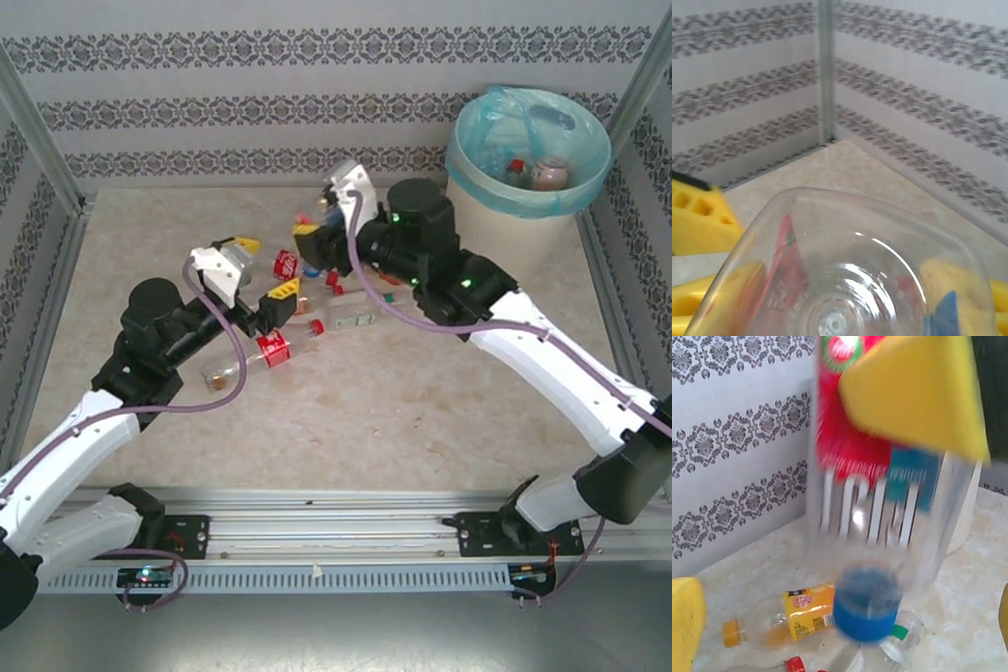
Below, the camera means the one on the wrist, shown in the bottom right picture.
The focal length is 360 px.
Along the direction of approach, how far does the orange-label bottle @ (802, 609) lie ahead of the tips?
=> 256 millimetres.
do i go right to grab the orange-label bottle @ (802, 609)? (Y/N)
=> N.
